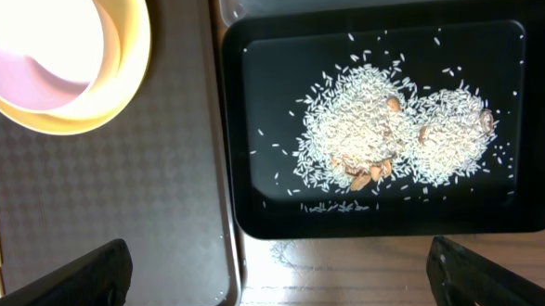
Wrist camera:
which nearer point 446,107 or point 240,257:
point 446,107
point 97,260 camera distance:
8.2 cm
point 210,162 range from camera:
29.7 cm
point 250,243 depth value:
31.1 cm
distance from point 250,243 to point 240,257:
1.9 cm
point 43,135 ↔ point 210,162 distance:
17.7 cm
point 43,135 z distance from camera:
30.7 cm
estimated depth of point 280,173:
29.4 cm
